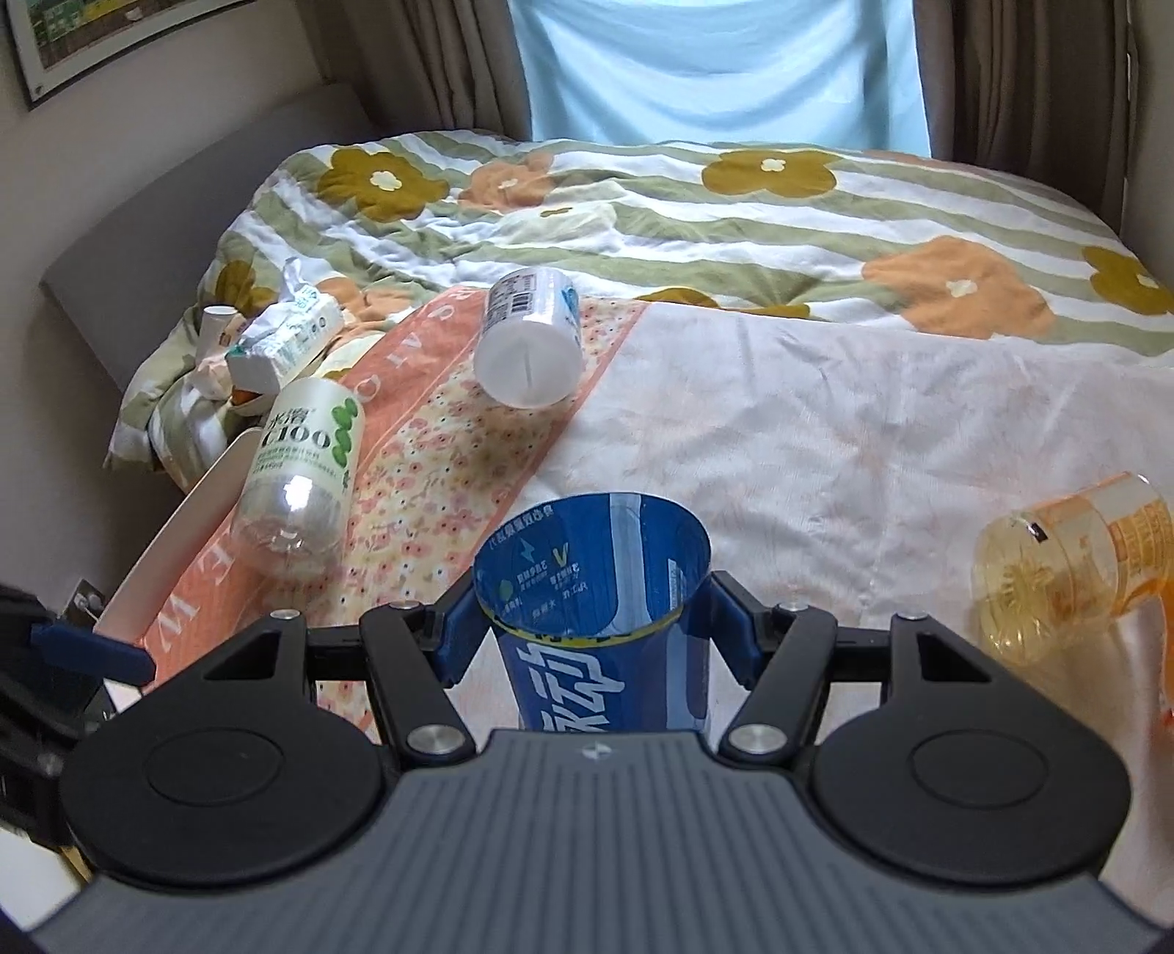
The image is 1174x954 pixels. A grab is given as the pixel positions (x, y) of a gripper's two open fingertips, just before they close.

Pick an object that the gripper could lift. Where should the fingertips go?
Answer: [[470, 352], [606, 322]]

